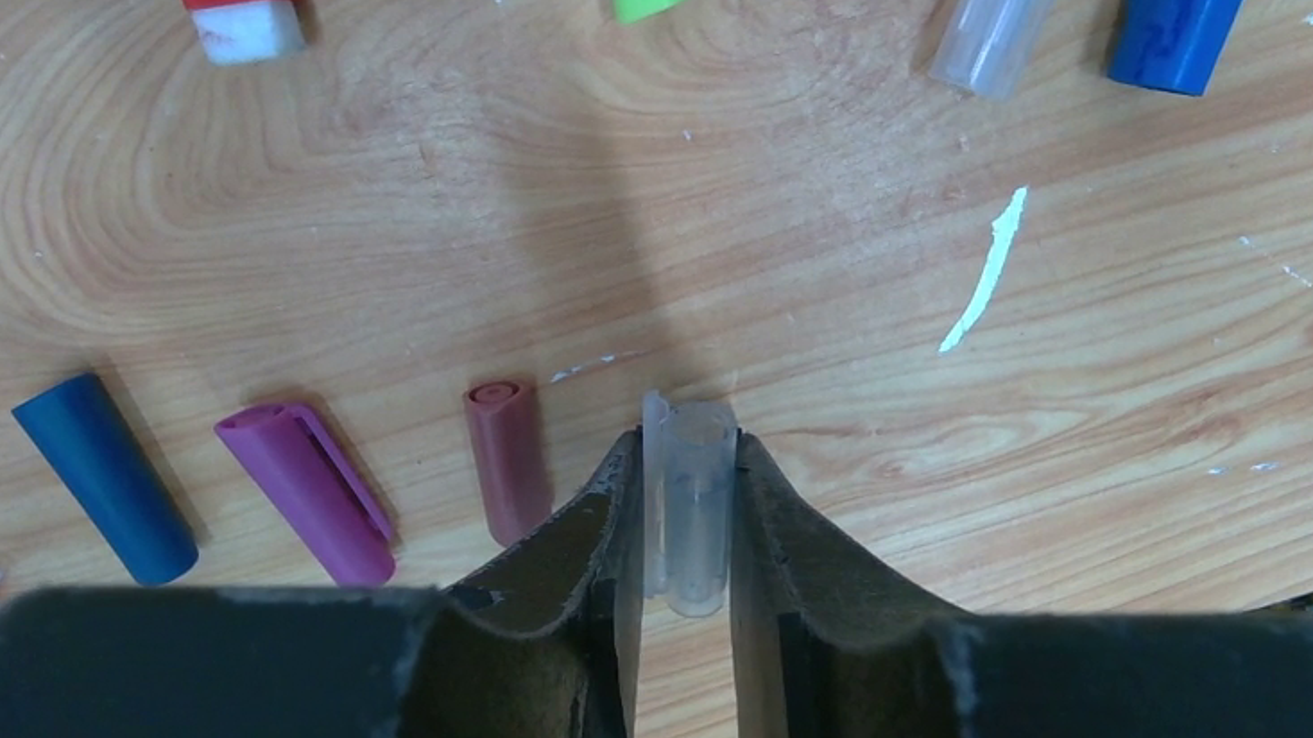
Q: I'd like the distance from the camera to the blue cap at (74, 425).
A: 130 mm
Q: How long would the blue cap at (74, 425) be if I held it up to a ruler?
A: 41 mm
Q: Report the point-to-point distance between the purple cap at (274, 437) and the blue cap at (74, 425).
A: 33 mm
